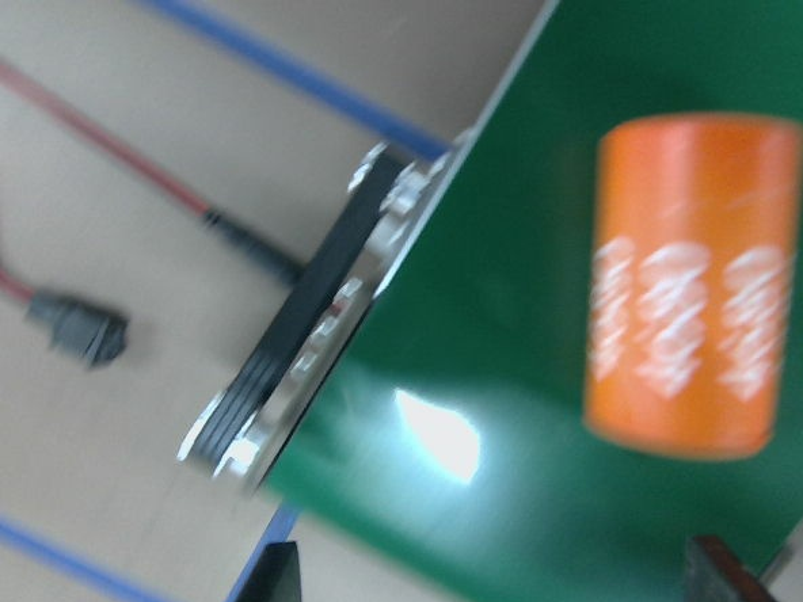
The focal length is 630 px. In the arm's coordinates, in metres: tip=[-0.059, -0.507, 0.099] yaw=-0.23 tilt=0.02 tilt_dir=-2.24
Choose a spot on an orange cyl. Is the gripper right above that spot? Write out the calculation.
Orange cyl: at (700, 189)
Going straight down, the gripper lands at: (479, 495)
Offset right in the image ≈ 0.051 m
Offset up in the image ≈ 0.090 m
Image right, in the arm's axes = (cos(yaw), sin(yaw)) = (cos(-0.23), sin(-0.23)) = (0.974, -0.228)
Image up, in the arm's axes = (-sin(yaw), cos(yaw)) = (0.228, 0.974)
Move = offset right × image right + offset up × image up = 0.051 × (0.974, -0.228) + 0.090 × (0.228, 0.974) = (0.070, 0.076) m
Target = tip + move = (-0.059, -0.507) + (0.070, 0.076) = (0.011, -0.431) m
Length of the move = √(0.070² + 0.076²) = 0.103 m
Lined up (within 0.02 m)? 0.103 ≥ 0.02, so no
